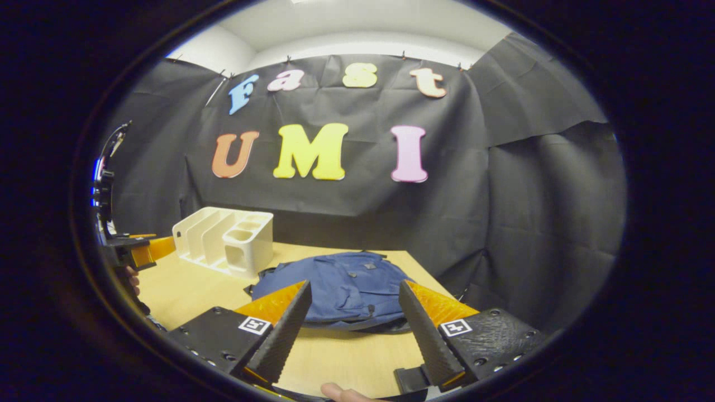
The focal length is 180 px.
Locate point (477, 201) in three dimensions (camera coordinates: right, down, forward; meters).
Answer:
(0.572, -0.089, 0.711)

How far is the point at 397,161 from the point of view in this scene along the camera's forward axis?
74.6 centimetres

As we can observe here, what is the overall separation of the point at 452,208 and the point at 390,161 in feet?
1.23

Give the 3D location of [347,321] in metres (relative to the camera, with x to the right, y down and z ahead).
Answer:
(-0.013, 0.195, 0.260)

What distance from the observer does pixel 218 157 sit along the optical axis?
800 mm

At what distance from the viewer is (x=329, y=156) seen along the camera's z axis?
0.79 meters

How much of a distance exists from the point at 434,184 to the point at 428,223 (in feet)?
0.68

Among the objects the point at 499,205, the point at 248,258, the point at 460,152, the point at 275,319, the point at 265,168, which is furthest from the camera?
the point at 265,168

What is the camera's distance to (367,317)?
25.9 cm

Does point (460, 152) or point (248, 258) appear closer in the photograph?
point (248, 258)

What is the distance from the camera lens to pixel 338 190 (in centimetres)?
79.6

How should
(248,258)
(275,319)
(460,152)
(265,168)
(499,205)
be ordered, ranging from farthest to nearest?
1. (265,168)
2. (460,152)
3. (499,205)
4. (248,258)
5. (275,319)

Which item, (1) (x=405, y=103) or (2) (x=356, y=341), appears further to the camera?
(1) (x=405, y=103)

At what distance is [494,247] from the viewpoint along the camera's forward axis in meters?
0.64

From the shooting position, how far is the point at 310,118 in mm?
781

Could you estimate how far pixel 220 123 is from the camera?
788mm

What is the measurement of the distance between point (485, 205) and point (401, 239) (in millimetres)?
453

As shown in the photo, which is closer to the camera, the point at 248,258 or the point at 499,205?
the point at 248,258

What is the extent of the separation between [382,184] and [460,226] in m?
0.43

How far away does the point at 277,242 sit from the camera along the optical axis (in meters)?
0.85

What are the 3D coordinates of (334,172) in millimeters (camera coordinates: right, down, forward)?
(-88, -232, 791)

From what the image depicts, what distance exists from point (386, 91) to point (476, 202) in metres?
0.79

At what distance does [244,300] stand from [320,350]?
254 mm
